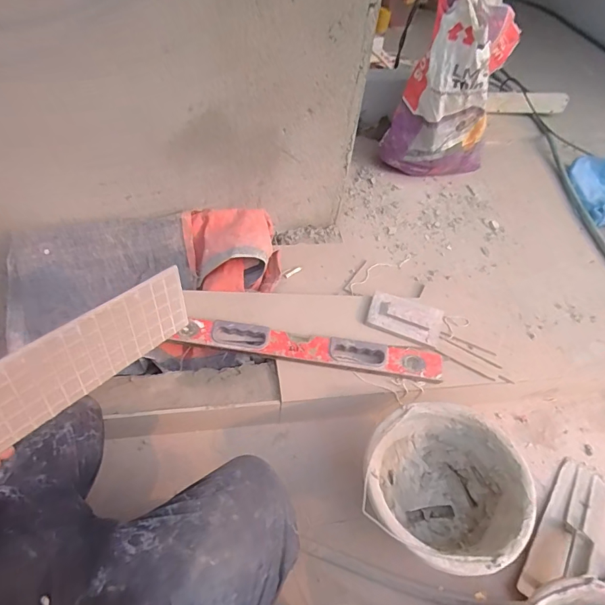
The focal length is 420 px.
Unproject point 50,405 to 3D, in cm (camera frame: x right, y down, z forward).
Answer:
(-34.1, 14.0, 55.2)

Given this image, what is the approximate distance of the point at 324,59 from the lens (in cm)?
77.3

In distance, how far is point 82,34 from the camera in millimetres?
696

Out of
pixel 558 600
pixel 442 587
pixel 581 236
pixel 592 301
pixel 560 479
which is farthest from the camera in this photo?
pixel 581 236

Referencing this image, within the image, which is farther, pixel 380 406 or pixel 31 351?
pixel 380 406

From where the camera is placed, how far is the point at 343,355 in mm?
814

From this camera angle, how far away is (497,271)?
101.8cm

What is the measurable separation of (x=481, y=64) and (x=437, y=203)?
35.0 centimetres

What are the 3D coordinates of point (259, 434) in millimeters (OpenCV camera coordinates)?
(-88, 265, 827)

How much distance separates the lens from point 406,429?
73.5 cm

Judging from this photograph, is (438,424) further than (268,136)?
No

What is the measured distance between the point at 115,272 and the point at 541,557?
101.2 cm

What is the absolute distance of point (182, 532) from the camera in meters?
0.455

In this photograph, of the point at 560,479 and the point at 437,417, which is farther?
the point at 560,479

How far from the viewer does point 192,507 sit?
48.0cm

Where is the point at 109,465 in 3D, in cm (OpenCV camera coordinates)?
(-36.6, 31.0, 77.6)

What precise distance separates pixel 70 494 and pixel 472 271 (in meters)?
0.914

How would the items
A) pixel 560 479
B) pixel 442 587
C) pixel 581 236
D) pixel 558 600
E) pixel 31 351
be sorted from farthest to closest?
pixel 581 236
pixel 560 479
pixel 442 587
pixel 558 600
pixel 31 351

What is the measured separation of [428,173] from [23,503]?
1181mm

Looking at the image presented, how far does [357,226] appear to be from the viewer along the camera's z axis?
109.5cm

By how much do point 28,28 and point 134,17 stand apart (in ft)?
0.568

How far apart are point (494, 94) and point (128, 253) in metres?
1.329

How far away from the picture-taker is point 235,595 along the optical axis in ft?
1.402
